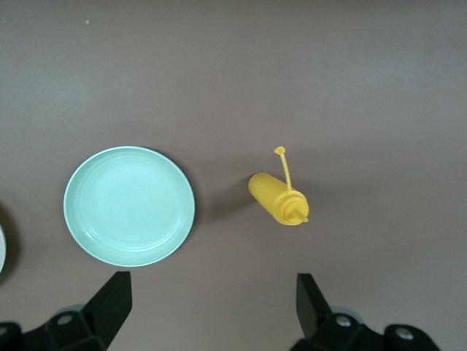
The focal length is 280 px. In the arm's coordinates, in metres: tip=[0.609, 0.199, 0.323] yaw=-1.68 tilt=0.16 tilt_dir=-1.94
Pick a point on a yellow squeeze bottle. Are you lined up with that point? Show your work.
Yellow squeeze bottle: pixel (287, 205)
Going straight down, the gripper lands at: (198, 182)
Offset right in the image ≈ 0.107 m
Offset up in the image ≈ -0.006 m
Image right, in the arm's axes = (cos(yaw), sin(yaw)) = (cos(-1.68), sin(-1.68)) = (-0.109, -0.994)
Image up, in the arm's axes = (-sin(yaw), cos(yaw)) = (0.994, -0.109)
Move = offset right · image right + offset up · image up = 0.107 · (-0.109, -0.994) + (-0.006) · (0.994, -0.109) = (-0.018, -0.106) m
Target = tip + move = (0.609, 0.199) + (-0.018, -0.106) = (0.591, 0.093) m
Length of the move = √((-0.018)² + (-0.106)²) = 0.108 m
Lined up (within 0.02 m)? 0.108 ≥ 0.02, so no
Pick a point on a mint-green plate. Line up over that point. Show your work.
Mint-green plate: pixel (128, 201)
Going straight down, the gripper lands at: (198, 182)
Offset right in the image ≈ -0.115 m
Offset up in the image ≈ -0.026 m
Image right, in the arm's axes = (cos(yaw), sin(yaw)) = (cos(-1.68), sin(-1.68)) = (-0.109, -0.994)
Image up, in the arm's axes = (-sin(yaw), cos(yaw)) = (0.994, -0.109)
Move = offset right · image right + offset up · image up = -0.115 · (-0.109, -0.994) + (-0.026) · (0.994, -0.109) = (-0.013, 0.117) m
Target = tip + move = (0.609, 0.199) + (-0.013, 0.117) = (0.596, 0.316) m
Length of the move = √((-0.013)² + 0.117²) = 0.118 m
Lined up to begin with (within 0.02 m)? 0.118 ≥ 0.02, so no
